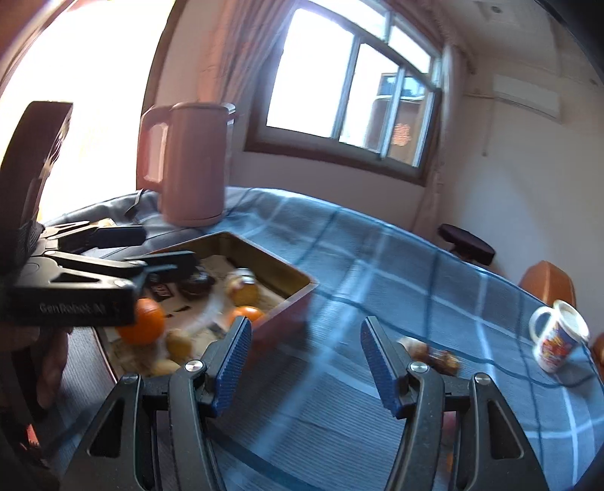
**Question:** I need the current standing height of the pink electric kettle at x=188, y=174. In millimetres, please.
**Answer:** 205

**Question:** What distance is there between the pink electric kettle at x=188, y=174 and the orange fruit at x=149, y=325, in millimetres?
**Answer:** 305

